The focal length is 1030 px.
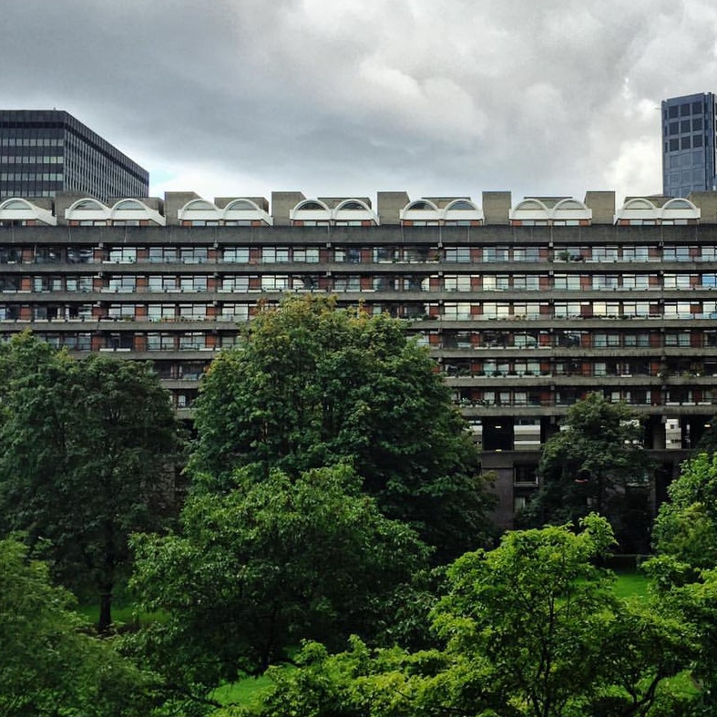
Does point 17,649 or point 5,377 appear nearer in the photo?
point 17,649

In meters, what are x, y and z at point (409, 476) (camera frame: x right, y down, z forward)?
(2.48, 5.72, 50.03)

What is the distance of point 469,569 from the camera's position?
22662 millimetres

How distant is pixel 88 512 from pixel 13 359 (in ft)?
48.2

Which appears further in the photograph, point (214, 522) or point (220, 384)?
point (220, 384)

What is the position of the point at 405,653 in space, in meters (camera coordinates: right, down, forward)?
(1.19, 7.39, 25.76)

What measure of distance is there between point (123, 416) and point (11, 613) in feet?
106

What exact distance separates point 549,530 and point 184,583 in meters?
12.2

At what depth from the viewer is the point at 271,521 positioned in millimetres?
30231

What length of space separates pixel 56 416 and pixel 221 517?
2446 cm

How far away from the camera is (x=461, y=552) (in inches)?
1936

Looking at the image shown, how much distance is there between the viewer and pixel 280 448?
5150 cm

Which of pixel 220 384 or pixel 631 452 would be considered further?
pixel 631 452

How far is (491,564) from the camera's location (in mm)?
21544

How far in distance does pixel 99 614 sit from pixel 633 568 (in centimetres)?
3658

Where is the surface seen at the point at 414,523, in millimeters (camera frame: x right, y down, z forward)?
(2548, 7435, 46366)

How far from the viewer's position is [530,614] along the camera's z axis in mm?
21642

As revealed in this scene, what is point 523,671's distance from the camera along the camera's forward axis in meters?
21.8

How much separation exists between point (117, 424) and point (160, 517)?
543 cm

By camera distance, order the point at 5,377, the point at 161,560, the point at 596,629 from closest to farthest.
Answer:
1. the point at 596,629
2. the point at 161,560
3. the point at 5,377

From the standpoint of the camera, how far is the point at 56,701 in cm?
2327

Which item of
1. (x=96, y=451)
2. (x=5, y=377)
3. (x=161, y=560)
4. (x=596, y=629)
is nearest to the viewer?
(x=596, y=629)

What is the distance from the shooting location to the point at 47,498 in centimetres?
5243
